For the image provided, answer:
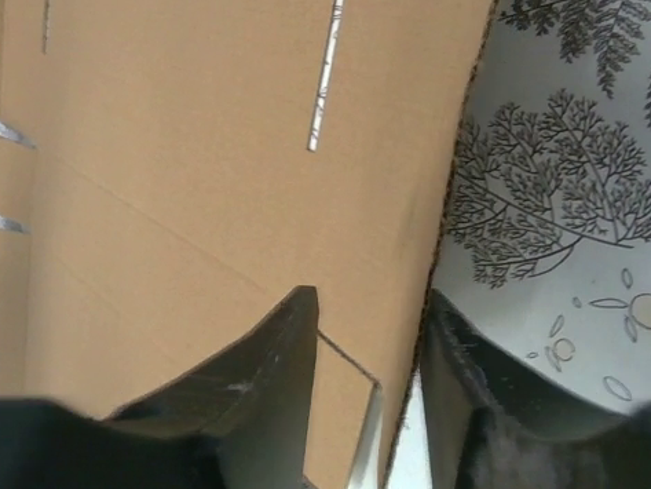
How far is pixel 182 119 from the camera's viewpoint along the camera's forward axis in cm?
28.3

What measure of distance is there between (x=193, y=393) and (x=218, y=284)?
0.192 m

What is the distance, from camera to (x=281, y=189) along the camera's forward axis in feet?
0.777

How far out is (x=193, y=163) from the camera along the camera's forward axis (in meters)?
0.280

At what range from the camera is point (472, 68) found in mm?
170

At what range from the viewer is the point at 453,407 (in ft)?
0.247

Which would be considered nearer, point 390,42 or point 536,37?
point 536,37

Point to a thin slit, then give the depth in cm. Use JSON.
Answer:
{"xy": [328, 66], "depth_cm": 21.3}

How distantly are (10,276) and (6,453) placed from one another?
0.468m

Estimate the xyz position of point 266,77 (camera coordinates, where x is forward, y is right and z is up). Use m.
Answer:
(0.239, -0.023, 0.067)

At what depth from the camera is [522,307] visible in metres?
0.168

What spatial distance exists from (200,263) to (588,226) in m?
0.182

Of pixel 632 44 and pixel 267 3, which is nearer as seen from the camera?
pixel 632 44

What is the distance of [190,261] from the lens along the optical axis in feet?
0.941

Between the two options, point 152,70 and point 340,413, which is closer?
point 340,413

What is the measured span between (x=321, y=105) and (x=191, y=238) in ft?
0.338

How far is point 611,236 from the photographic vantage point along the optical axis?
0.148 meters

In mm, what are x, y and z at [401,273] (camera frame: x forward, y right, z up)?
(195, 25, -9)
